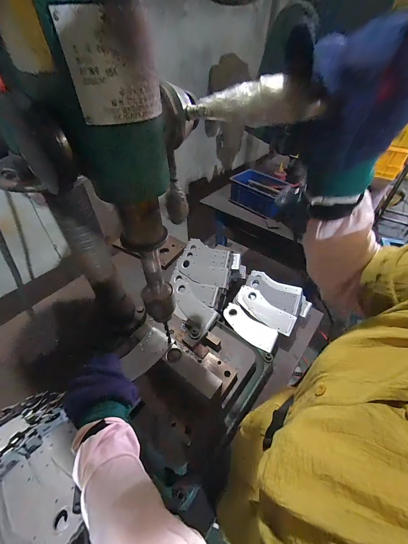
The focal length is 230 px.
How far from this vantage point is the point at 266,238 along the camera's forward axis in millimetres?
1353

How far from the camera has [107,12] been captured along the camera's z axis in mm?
141

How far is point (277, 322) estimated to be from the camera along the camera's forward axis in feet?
2.18

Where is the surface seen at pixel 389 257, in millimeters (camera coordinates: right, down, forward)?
(252, -19, 316)

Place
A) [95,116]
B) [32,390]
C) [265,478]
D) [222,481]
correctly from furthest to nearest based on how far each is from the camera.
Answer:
[32,390]
[222,481]
[265,478]
[95,116]

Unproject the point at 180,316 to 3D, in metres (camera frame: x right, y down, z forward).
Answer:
(-0.070, 0.130, 0.676)

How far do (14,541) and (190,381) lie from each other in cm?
30.5

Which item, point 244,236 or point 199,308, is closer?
point 199,308

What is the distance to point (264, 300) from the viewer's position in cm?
70.8

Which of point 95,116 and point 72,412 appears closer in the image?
point 95,116

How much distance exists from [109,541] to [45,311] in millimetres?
701

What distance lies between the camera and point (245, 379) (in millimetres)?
566

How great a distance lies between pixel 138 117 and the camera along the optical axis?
0.598ft

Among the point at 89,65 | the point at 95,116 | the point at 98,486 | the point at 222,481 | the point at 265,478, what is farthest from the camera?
the point at 222,481

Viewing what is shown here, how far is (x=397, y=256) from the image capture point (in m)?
0.31

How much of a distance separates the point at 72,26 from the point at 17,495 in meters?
0.58

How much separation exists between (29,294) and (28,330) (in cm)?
55.1

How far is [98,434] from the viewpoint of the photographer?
309 mm

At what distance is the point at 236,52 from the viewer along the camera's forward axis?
1429 millimetres

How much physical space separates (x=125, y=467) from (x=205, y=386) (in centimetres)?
19.1

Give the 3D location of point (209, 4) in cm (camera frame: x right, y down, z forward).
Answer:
(3.0, -133.3, 115.4)

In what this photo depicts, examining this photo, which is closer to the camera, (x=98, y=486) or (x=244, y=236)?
(x=98, y=486)

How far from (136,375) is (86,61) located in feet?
1.48
